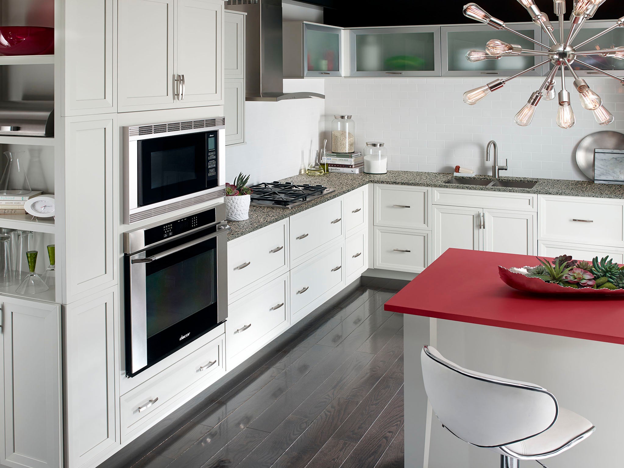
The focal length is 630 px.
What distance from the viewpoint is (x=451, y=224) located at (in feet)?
17.3

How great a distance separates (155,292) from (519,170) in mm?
3762

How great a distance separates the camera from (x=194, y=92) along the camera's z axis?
10.1 ft

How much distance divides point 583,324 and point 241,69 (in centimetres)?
267

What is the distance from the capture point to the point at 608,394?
2.37 meters

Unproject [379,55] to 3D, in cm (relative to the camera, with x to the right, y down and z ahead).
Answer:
(59, -156, 551)

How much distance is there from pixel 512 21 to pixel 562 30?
317cm

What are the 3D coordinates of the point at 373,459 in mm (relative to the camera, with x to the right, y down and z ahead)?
(286, 1059, 2949)

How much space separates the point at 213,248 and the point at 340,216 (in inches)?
74.4

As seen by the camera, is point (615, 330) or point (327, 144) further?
point (327, 144)

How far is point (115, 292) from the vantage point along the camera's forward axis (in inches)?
106

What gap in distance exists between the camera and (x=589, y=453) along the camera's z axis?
2443 millimetres

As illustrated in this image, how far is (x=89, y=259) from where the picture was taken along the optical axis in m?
2.54

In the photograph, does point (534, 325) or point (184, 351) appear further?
point (184, 351)

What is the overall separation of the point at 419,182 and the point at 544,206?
102 centimetres

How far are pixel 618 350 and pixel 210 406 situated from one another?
2101 millimetres

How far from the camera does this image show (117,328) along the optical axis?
273cm

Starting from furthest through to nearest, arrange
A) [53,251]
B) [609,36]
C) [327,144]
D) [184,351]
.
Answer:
[327,144] → [609,36] → [184,351] → [53,251]

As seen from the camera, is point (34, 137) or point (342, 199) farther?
point (342, 199)

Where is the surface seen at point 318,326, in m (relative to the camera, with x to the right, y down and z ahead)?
(0.05, 0.69, 4.67)

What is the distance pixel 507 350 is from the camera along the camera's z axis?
253cm

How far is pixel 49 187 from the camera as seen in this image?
274cm

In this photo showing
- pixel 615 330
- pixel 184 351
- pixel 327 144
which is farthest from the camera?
pixel 327 144
